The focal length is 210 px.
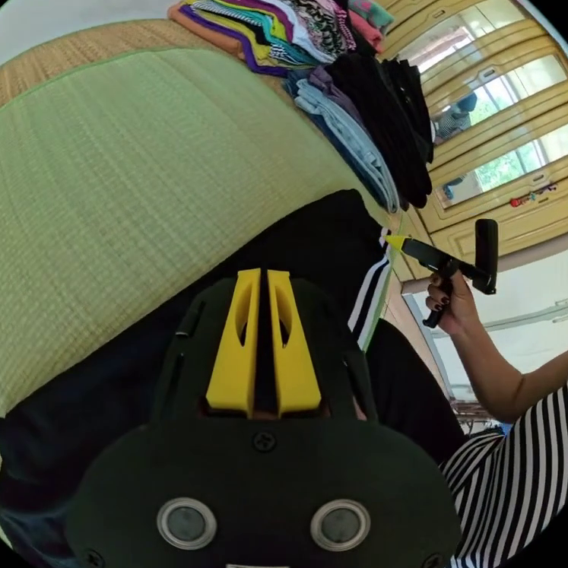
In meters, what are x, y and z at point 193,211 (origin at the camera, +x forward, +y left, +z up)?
(0.271, 0.125, 0.102)

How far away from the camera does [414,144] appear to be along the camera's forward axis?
0.448 meters

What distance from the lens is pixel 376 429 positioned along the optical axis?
0.051 m

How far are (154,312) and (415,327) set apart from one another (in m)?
2.768

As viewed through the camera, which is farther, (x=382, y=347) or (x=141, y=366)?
(x=382, y=347)

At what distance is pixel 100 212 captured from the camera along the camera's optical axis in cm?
19.6

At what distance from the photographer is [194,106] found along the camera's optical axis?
305mm

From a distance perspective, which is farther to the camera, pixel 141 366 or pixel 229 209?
pixel 229 209

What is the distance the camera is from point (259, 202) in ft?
1.118

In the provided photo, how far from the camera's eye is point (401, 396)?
0.360 metres

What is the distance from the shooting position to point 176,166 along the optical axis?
266 mm

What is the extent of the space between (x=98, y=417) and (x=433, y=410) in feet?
1.842

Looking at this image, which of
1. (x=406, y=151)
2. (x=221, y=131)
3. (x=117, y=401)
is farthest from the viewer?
(x=406, y=151)

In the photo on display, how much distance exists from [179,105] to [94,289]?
1.188ft

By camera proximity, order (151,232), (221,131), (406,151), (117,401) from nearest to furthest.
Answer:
(117,401) → (151,232) → (221,131) → (406,151)

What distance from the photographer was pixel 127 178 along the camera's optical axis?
0.221 meters

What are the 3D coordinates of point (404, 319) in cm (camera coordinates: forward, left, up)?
(212.5, -131.4, -38.7)

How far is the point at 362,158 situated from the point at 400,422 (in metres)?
0.658

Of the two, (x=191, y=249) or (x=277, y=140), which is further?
(x=277, y=140)

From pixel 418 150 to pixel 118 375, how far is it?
76.8 centimetres

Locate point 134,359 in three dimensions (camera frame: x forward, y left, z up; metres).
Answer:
(0.181, 0.155, -0.080)

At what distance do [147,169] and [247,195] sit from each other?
0.163m

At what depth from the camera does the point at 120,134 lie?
21.8cm
